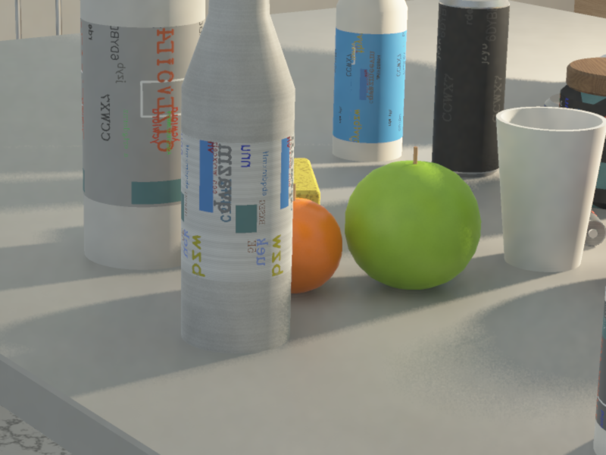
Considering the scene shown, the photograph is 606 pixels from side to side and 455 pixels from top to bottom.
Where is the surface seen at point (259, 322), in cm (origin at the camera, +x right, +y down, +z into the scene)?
(-2.3, 5.1, 87.1)

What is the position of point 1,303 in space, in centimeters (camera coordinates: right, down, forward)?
(-17.3, 4.4, 94.1)

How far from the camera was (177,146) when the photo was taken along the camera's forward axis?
99.3 centimetres

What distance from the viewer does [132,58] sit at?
97.0 cm

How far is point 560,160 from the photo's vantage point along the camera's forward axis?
992 mm

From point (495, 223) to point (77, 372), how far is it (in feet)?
1.256

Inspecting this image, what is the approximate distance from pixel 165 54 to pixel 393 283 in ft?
0.630

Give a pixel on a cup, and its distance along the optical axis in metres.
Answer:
(547, 183), 0.998 metres

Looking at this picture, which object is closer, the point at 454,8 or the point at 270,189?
the point at 270,189

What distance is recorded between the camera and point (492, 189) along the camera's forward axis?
1.210 metres

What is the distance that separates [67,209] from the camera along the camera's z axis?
1132 millimetres

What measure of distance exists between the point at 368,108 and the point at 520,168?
0.934ft

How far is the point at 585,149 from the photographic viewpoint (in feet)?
3.261

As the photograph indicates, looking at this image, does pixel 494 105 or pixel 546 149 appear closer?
pixel 546 149

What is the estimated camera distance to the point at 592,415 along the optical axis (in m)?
0.802

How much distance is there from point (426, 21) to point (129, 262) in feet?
3.292

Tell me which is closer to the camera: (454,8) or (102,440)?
(102,440)

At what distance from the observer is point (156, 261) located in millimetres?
1007
